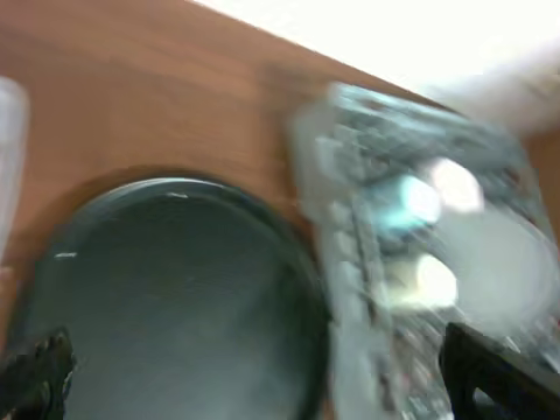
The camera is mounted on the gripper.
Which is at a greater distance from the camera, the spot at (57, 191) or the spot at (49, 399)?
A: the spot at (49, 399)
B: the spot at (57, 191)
B
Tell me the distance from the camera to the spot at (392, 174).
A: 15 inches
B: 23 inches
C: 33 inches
B
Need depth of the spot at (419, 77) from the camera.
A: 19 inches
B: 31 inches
B
